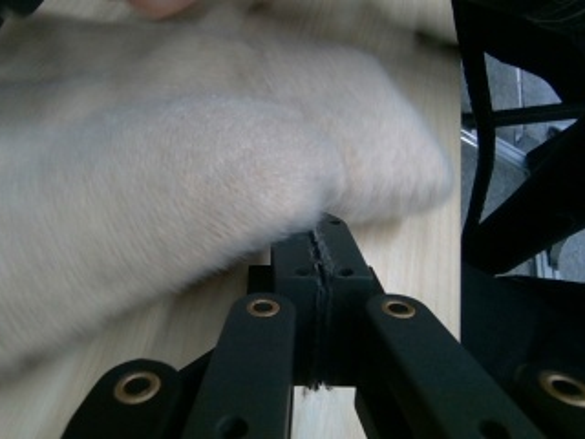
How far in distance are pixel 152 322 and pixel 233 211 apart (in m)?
0.035

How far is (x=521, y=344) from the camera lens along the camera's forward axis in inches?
10.10

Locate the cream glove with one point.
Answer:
(158, 165)

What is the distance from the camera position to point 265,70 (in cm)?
13.9

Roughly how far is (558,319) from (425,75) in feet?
0.641

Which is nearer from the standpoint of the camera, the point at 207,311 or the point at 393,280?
the point at 207,311

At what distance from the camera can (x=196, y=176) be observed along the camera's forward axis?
0.098 m

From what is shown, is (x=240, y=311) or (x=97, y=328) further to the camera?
(x=97, y=328)

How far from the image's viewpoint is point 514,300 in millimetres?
275

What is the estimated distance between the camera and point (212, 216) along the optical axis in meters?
0.098

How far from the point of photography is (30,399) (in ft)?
0.268

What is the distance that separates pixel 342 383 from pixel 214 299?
0.034 metres

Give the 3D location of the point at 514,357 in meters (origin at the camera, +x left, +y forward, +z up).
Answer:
(-0.136, 0.249, -0.085)

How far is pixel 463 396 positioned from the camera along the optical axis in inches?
2.06

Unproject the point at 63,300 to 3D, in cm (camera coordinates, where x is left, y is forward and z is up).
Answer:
(5.3, 8.8, -1.9)

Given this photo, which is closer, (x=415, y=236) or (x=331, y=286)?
(x=331, y=286)

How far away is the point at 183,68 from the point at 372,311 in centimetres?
9.5

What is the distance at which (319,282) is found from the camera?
0.078 m
